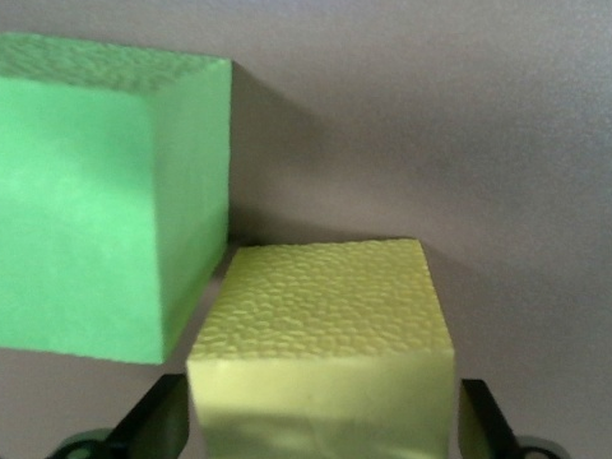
Which of the image's two halves, right or left, should you print if you want the green block at 64,216 in the print? left
If a robot used the yellow block at 320,355's position as its estimate of where the green block at 64,216 is, which way would that estimate be off in the image, left or right? right
